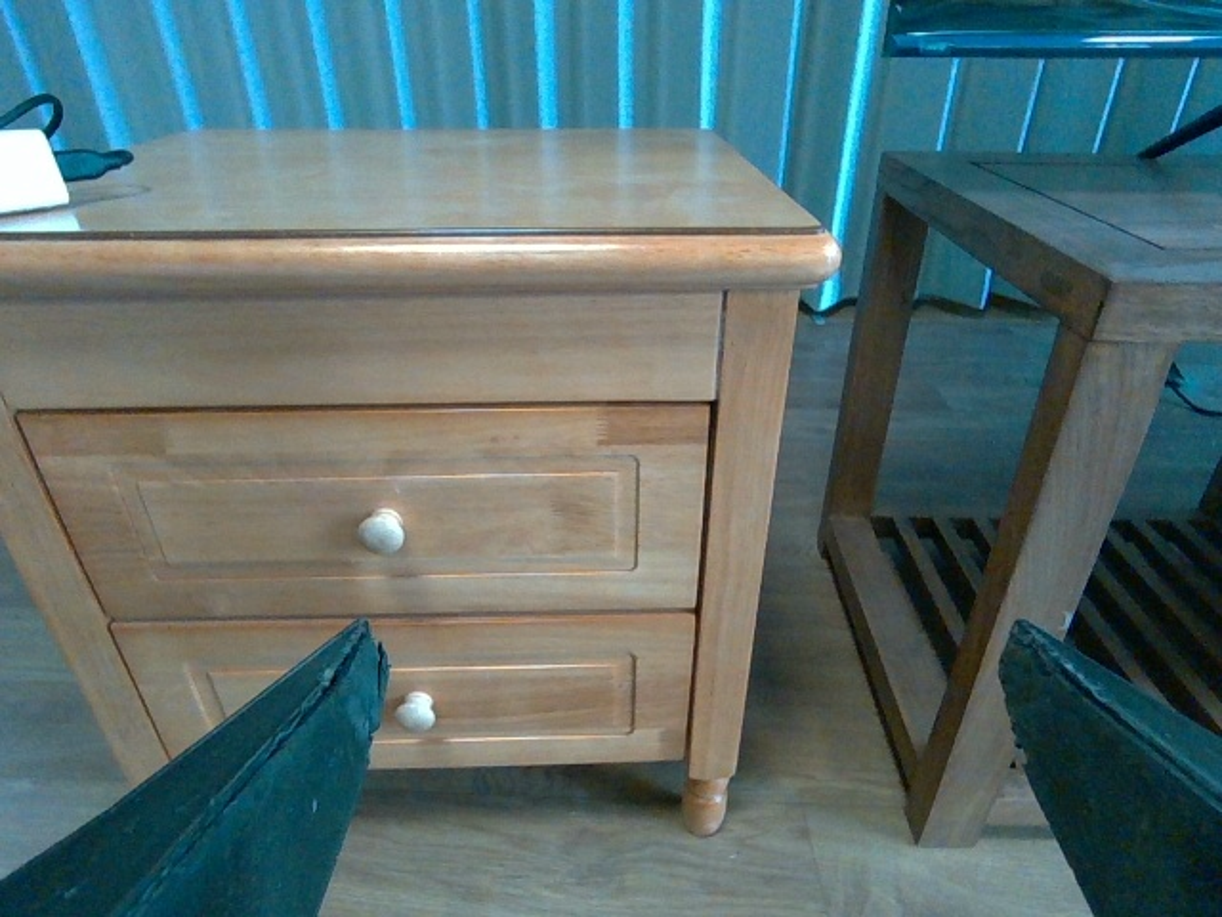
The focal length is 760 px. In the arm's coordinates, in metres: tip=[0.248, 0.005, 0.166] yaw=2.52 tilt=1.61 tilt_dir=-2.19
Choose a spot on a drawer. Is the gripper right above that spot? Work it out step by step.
Drawer: at (201, 514)
Where the gripper would land: below the picture
Offset right in the picture ≈ -0.249 m
Offset up in the picture ≈ 0.293 m
Picture right, in the arm's axes = (cos(yaw), sin(yaw)) = (cos(2.52), sin(2.52)) = (-0.813, 0.582)
Picture up, in the arm's axes = (-sin(yaw), cos(yaw)) = (-0.582, -0.813)
Move = offset right × picture right + offset up × picture up = -0.249 × (-0.813, 0.582) + 0.293 × (-0.582, -0.813) = (0.032, -0.383) m
New position = tip + move = (0.248, 0.005) + (0.032, -0.383) = (0.280, -0.378) m
Distance to move = √(0.032² + (-0.383)²) = 0.384 m
Lined up (within 0.02 m)? 0.384 ≥ 0.02, so no
